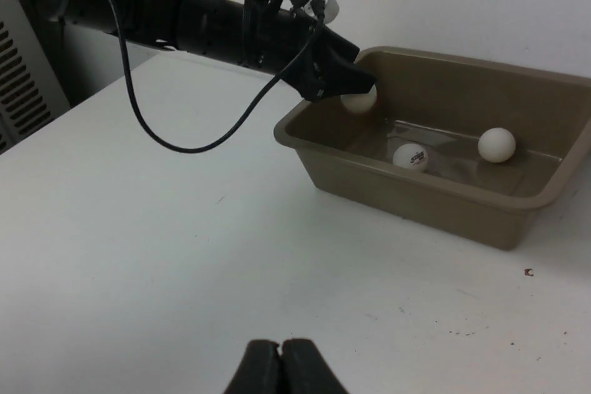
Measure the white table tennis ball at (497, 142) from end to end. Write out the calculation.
Physical span: about 3.9 cm
Endpoints: (497, 128), (497, 162)
Apparent span = 162 - 128 = 34 px
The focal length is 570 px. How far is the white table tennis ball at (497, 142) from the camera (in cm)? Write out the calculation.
Depth = focal length * physical span / apparent span = 570 * 3.9 / 34 = 65.4 cm
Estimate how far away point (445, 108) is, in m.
0.717
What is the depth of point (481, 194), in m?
0.510
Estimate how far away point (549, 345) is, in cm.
49.0
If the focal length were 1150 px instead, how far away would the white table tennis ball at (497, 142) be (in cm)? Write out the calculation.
Depth = focal length * physical span / apparent span = 1150 * 3.9 / 34 = 131.9 cm
